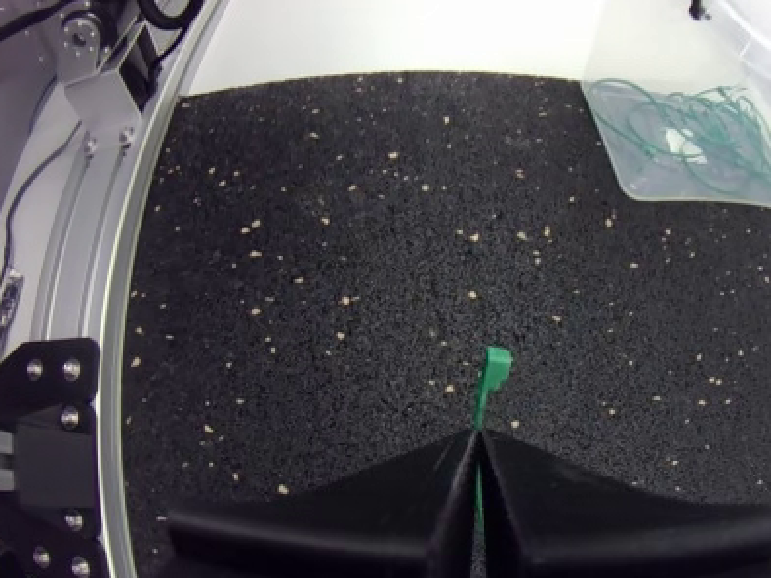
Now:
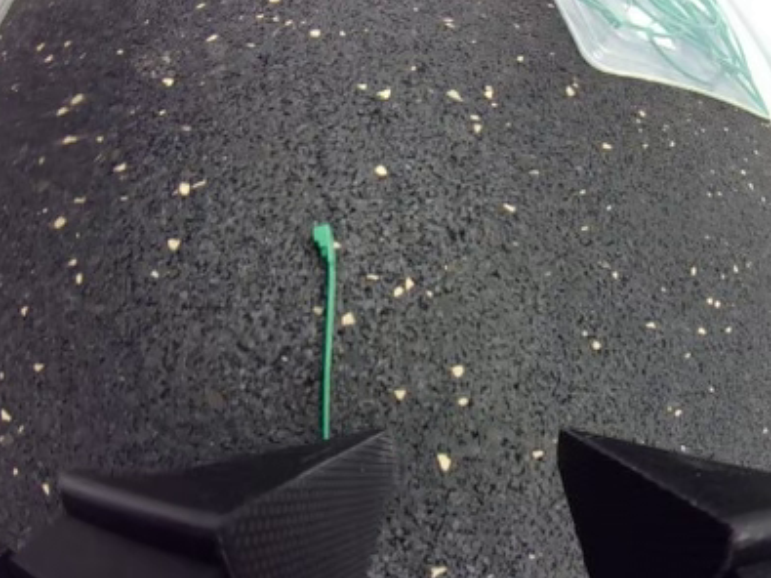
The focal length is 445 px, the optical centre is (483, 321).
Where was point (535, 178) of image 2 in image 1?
[576, 296]
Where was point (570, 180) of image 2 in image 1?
[602, 295]
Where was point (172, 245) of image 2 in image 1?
[339, 336]
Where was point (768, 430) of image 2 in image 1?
[763, 482]
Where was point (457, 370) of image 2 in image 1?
[515, 423]
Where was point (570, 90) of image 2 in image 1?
[609, 222]
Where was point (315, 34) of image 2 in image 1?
[425, 188]
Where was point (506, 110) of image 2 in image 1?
[559, 244]
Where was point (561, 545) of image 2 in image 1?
hidden
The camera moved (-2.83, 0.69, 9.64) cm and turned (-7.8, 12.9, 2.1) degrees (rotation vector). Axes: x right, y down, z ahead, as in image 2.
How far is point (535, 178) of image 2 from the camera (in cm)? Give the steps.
In image 1: (576, 296)
Lens distortion: small
With the camera's turn undone = (576, 296) rotated by (7.8, -12.9, -2.1) degrees = (473, 234)
Shift in x = 473 - 535 = -62 px
Pixels from centre = 473 - 483 = -10 px
Depth = (focal length × move right - pixels from centre × move ahead) / shift = (445 × (-2.83) - (-10) × 9.64) / (-62) = (-1259.35 - (-96.4)) / (-62) = -1162.95 / (-62) = 18.8 cm
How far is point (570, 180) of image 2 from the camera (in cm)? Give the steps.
In image 1: (602, 295)
Lens distortion: small
With the camera's turn undone = (602, 295) rotated by (7.8, -12.9, -2.1) degrees = (498, 233)
Shift in x = 498 - 570 = -72 px
Pixels from centre = 498 - 483 = 15 px
Depth = (focal length × move right - pixels from centre × move ahead) / shift = (445 × (-2.83) - 15 × 9.64) / (-72) = (-1259.35 - 144.6) / (-72) = -1403.95 / (-72) = 19.5 cm
